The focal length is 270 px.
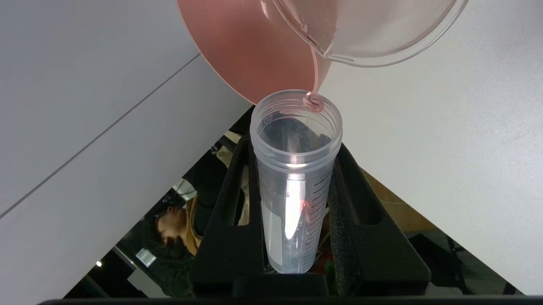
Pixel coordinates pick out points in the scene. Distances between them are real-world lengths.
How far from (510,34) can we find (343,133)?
20.6 centimetres

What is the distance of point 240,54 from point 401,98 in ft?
0.544

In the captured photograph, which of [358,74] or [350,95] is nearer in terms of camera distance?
[358,74]

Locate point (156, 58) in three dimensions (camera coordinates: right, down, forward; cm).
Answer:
(-14.9, -12.2, 36.1)

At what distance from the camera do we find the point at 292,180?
10.5cm

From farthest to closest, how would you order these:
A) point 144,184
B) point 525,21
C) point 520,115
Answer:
point 144,184, point 520,115, point 525,21

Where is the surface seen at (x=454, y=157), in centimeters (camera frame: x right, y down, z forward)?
(18.1, 0.7, 26.4)

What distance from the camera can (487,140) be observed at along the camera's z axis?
22.7 cm

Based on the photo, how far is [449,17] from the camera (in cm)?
18.1

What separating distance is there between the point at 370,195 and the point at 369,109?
22.9cm

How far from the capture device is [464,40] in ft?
0.606

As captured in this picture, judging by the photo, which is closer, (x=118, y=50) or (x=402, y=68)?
(x=402, y=68)

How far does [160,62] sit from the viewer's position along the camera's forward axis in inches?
14.59

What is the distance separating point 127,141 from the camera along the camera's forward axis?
42.1 cm

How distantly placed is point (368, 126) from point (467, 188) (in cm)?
11.8

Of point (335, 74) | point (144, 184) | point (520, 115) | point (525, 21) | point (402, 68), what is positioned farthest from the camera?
point (144, 184)

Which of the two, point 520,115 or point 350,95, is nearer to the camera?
point 520,115

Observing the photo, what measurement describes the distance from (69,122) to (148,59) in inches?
4.70

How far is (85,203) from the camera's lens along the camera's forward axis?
0.432 metres

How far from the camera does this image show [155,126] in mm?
459

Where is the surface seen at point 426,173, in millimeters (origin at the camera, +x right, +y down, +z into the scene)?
(178, 25, 307)

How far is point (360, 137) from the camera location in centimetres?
34.4

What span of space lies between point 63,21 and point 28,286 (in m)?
0.460
